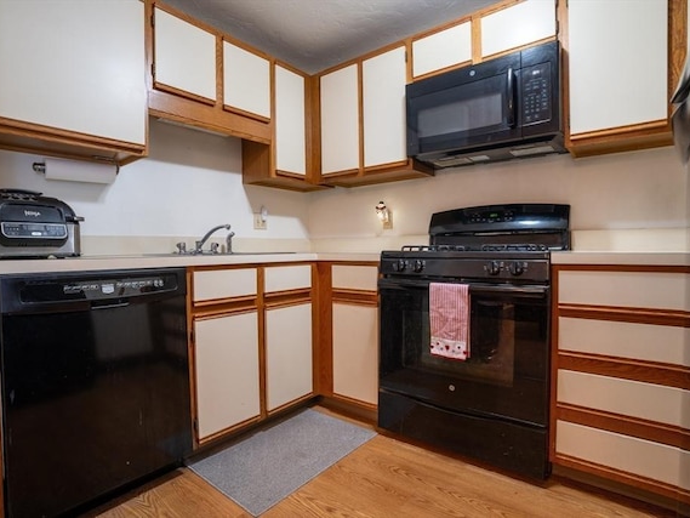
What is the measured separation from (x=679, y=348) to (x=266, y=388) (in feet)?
5.58

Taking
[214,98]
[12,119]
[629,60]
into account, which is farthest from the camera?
[214,98]

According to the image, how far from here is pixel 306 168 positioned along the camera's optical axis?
2.48m

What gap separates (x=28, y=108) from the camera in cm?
135

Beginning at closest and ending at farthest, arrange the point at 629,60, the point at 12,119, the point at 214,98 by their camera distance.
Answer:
the point at 12,119
the point at 629,60
the point at 214,98

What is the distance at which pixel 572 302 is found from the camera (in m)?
1.48

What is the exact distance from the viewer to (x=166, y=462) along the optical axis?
5.03 feet

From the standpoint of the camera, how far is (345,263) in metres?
2.12

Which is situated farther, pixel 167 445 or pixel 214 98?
pixel 214 98

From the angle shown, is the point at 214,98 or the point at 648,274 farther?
the point at 214,98

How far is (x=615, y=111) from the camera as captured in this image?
1.60 metres

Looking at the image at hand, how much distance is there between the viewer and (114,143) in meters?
1.58

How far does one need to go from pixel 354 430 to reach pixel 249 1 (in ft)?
7.55

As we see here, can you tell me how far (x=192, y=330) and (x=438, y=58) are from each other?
5.94ft

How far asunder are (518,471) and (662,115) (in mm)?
1520

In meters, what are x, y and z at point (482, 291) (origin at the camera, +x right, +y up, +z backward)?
(0.58, -0.14, -1.62)

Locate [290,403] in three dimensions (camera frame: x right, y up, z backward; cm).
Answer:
(-30, -80, -209)

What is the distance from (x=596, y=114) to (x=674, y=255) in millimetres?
696

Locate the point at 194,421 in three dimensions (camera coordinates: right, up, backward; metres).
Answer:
(-0.65, -0.70, -1.64)

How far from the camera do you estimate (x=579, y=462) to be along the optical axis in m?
1.46

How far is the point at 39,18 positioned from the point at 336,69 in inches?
59.4

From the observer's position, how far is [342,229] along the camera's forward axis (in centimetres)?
274

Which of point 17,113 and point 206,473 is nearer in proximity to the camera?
point 17,113
